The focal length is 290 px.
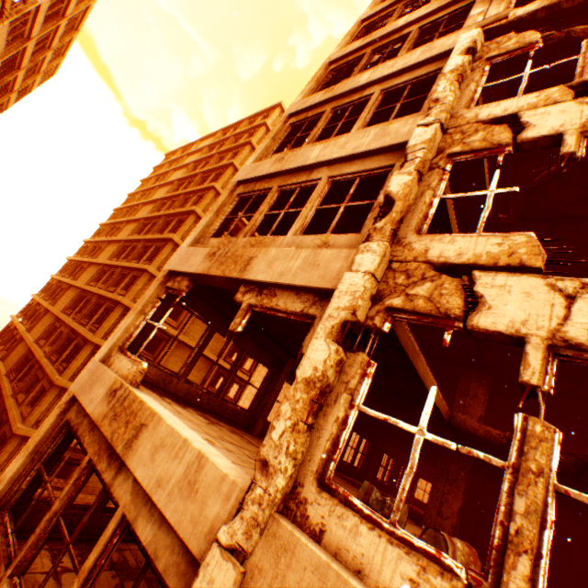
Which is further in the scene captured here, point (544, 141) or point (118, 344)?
point (118, 344)

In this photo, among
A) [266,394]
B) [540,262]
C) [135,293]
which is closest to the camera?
[540,262]

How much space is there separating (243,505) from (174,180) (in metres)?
36.4

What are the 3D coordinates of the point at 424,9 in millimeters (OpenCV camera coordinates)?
(3614, -7904, 8172)

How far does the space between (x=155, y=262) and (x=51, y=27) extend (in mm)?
16713

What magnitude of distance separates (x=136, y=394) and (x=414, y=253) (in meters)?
4.53

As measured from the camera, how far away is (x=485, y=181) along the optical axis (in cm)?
820

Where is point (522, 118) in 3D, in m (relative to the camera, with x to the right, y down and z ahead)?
(3.08, -2.36, 3.97)

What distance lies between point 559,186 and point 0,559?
42.8 ft

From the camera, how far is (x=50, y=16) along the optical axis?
747 inches

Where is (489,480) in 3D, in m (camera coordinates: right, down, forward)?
(8.43, 8.03, 12.70)

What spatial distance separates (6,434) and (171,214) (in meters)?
19.3

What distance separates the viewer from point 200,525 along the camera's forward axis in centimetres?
281

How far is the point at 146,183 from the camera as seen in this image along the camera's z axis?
139 ft

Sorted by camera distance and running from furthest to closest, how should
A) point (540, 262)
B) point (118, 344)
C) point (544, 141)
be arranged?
point (118, 344) > point (544, 141) > point (540, 262)

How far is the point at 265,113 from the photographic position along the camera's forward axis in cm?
3114

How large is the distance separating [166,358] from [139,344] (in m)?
19.0

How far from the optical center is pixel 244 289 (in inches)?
195

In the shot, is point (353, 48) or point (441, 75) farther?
point (353, 48)

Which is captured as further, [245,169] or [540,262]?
[245,169]

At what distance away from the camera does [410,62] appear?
659cm

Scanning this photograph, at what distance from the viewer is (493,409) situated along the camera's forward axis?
13.9 meters

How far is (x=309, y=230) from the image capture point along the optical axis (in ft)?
28.3
